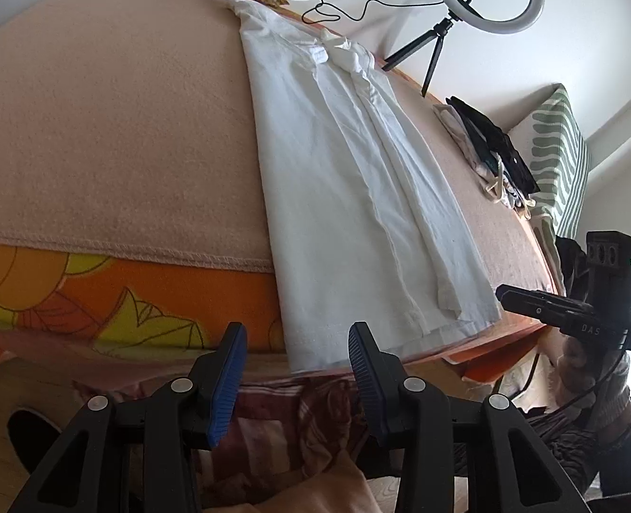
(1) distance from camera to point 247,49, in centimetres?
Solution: 24.2
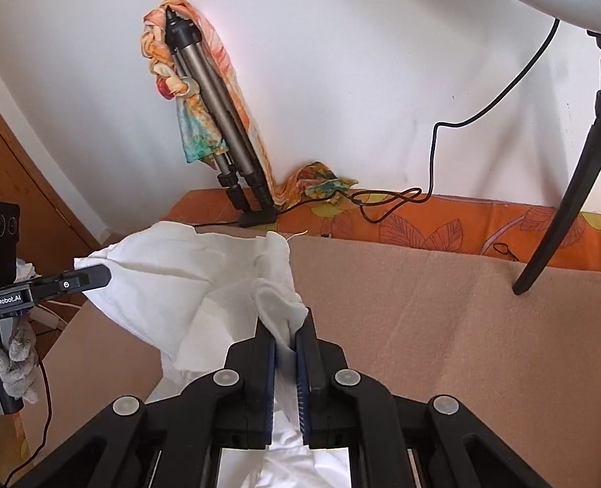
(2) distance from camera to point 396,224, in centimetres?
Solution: 36.7
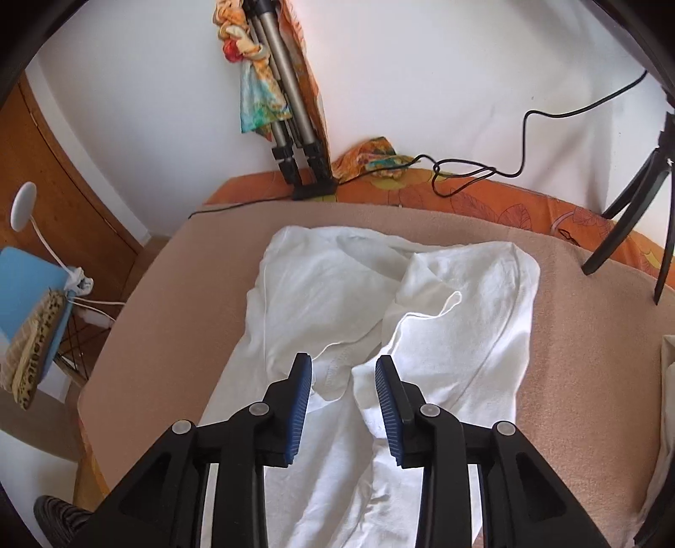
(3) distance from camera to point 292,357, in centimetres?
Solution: 19.9
